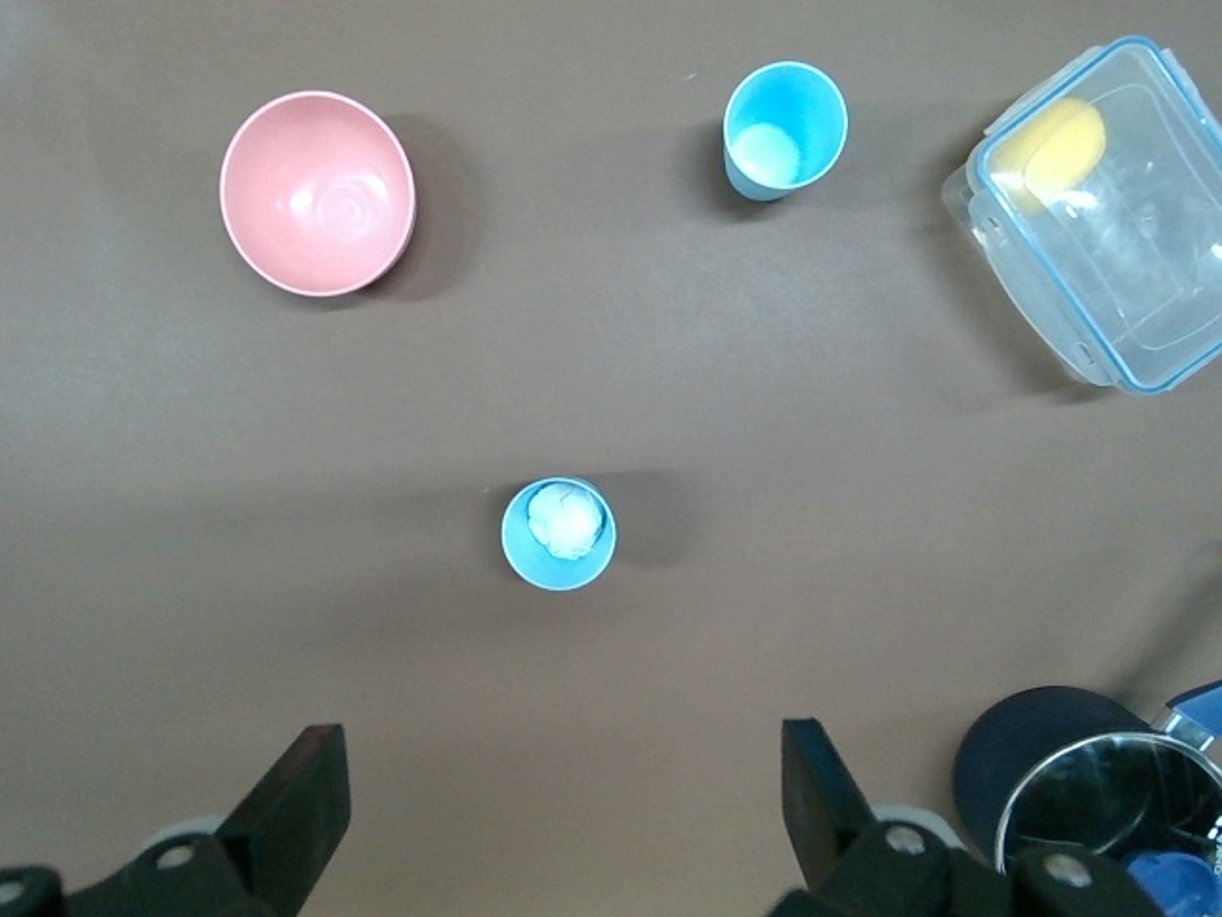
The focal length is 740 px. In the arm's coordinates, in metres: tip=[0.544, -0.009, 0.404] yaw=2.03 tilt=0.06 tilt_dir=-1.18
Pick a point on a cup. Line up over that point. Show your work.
Cup: at (569, 572)
Going straight down, the gripper lands at: (627, 479)
Error right in the image ≈ -0.043 m
Error up in the image ≈ -0.067 m
Image right, in the arm's axes = (cos(yaw), sin(yaw)) = (cos(2.03), sin(2.03)) = (-0.443, 0.896)
Image up, in the arm's axes = (-sin(yaw), cos(yaw)) = (-0.896, -0.443)
Move = error right · image right + error up · image up = -0.043 · (-0.443, 0.896) + (-0.067) · (-0.896, -0.443) = (0.079, -0.009) m
New position = tip + move = (0.544, -0.009) + (0.079, -0.009) = (0.623, -0.018) m
Distance to move = √(0.079² + (-0.009)²) = 0.080 m
Lined up to begin with (within 0.02 m)? 0.080 ≥ 0.02, so no
